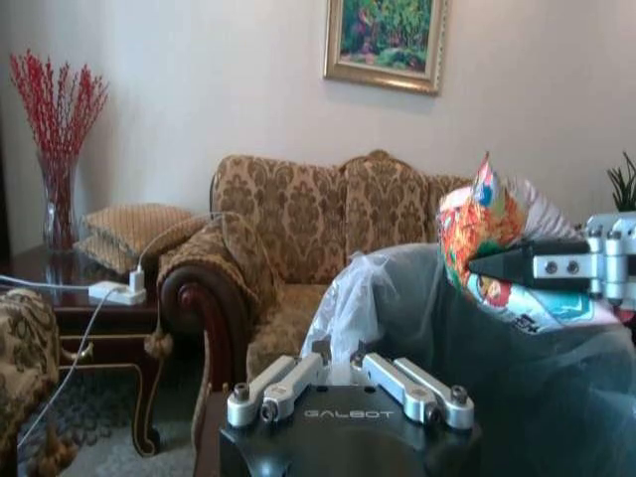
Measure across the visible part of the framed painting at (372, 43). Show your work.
True size ≈ 78.7 cm
Edges: (326, 41), (444, 47)
Size in the image = √((444 - 326)² + (47 - 41)²) = 118 px
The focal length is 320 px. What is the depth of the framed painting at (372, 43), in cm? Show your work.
Depth = focal length × true size / size in the image = 320 × 78.7 / 118 = 213.4 cm
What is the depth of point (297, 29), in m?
1.948
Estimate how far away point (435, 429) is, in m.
0.121
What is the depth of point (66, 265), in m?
1.473
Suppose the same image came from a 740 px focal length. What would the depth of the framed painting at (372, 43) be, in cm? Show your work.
Depth = focal length × true size / size in the image = 740 × 78.7 / 118 = 493.5 cm
